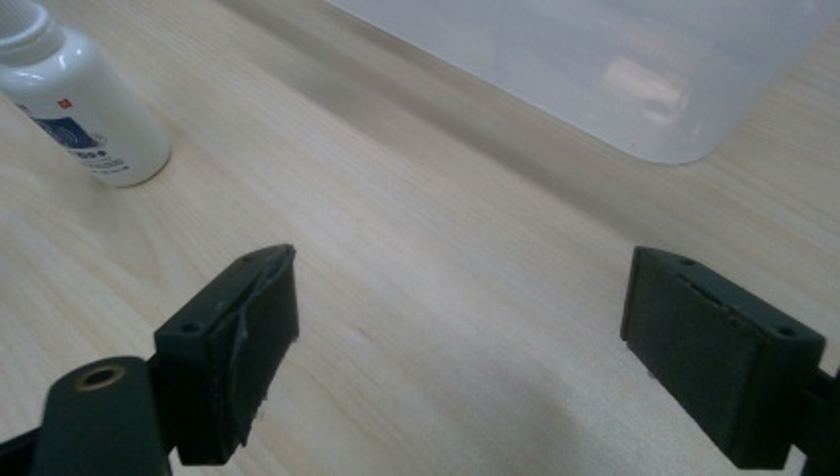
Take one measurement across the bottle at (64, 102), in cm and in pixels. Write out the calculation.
True size ≈ 3.0 cm
Edge pixels: (42, 127), (104, 60)
Apparent size = √((104 - 42)² + (127 - 60)²) = 91 px
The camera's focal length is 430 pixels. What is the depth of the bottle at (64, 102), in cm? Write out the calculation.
Distance = focal length · true size / apparent size = 430 · 3.0 / 91 = 14.2 cm
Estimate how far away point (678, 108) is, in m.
0.183
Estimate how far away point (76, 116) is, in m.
0.141
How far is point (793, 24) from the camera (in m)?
0.202
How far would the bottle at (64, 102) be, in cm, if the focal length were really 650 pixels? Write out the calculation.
Distance = focal length · true size / apparent size = 650 · 3.0 / 91 = 21.4 cm
